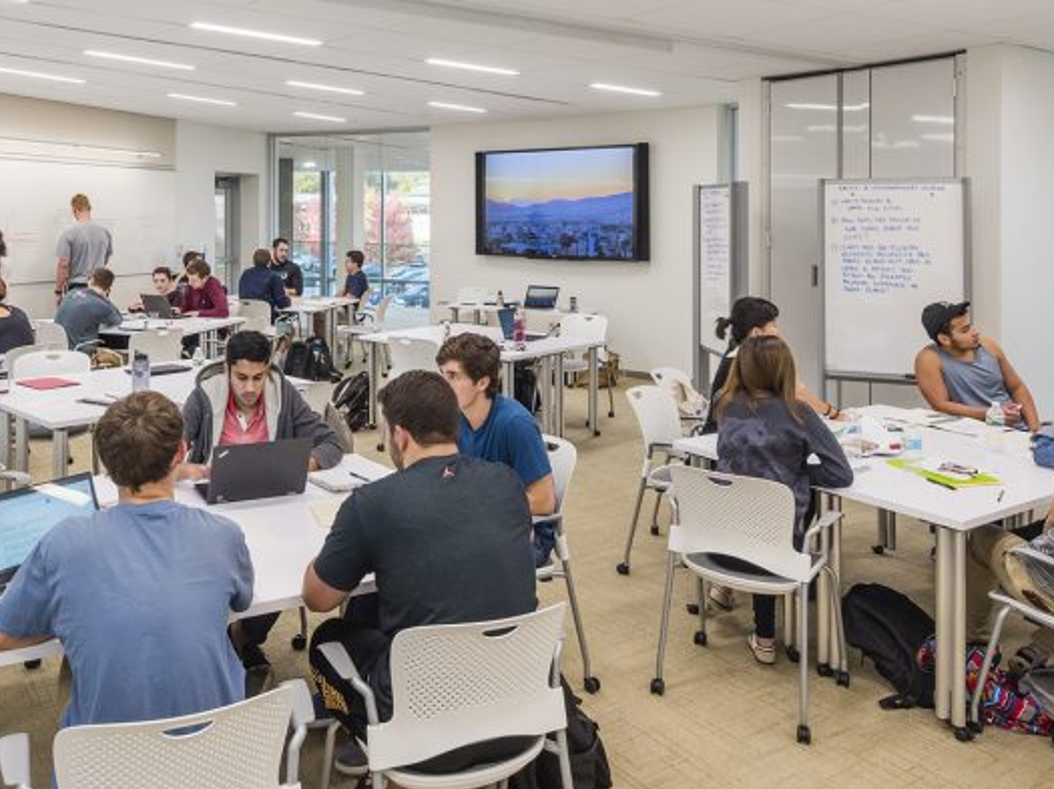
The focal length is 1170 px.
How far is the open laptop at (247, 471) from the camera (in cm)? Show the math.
Endpoints: (197, 486), (308, 475)
True span ~ 34.3 cm
Span in pixels = sqrt((308 - 197)**2 + (486 - 475)**2) = 112 px
Distance from the camera = focal length * true span / span in pixels = 1170 * 34.3 / 112 = 358.3 cm
